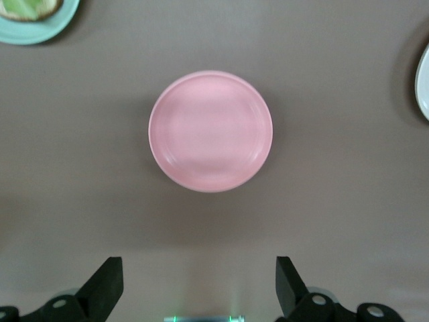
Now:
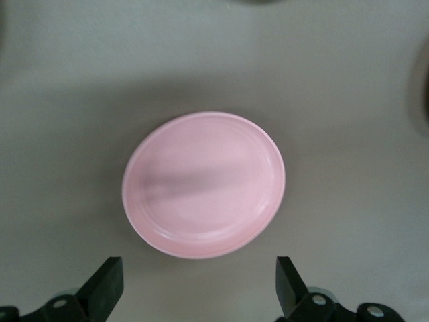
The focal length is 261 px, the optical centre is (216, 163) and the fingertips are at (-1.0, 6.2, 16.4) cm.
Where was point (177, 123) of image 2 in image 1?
[195, 76]
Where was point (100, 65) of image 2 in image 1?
[146, 30]
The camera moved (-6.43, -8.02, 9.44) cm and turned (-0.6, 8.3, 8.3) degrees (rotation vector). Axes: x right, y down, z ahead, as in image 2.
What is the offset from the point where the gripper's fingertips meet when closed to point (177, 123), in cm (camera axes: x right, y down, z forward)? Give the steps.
Match in image 1: (195, 76)
Lens distortion: small
Without the rotation = (195, 76) rotated by (0.6, -8.3, -8.3) degrees = (143, 77)
Shift in y = 77 - 123 = -46 px
Pixels from centre = 77 - 163 = -86 px
Depth = (focal length × move down - pixels from centre × move ahead) / shift = (261 × (-8.02) - (-86) × 9.44) / (-46) = (-2093.22 - (-811.84)) / (-46) = -1281.38 / (-46) = 27.9 cm
Right of the camera = (x - centre x) × depth / focal length = (177 - 216) × 27.9 / 261 = -4.2 cm
Down from the camera = (y - centre y) × depth / focal length = (123 - 163) × 27.9 / 261 = -4.3 cm
Offset = (right, down, depth) - fingertips = (-4.2, -4.3, 27.9) - (-1.0, 6.2, 16.4) = (-3.2, -10.5, 11.5) cm
Between the fingers? no
